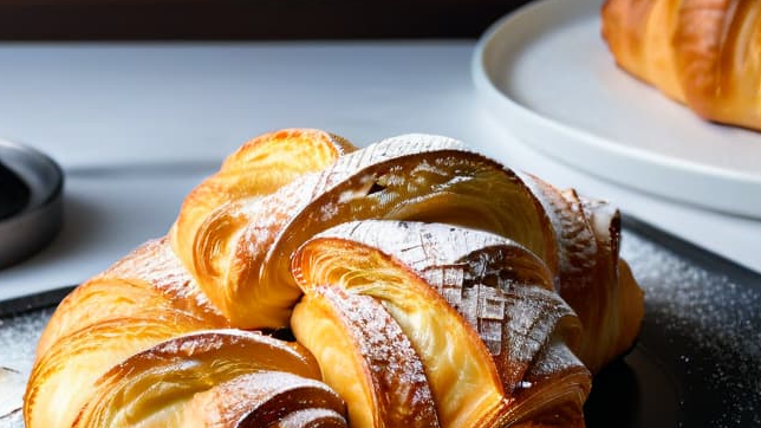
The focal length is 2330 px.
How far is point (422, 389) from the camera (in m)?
0.612
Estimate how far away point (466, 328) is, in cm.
61.1
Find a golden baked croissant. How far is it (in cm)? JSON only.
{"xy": [363, 347], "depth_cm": 61.1}
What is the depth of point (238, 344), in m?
0.614
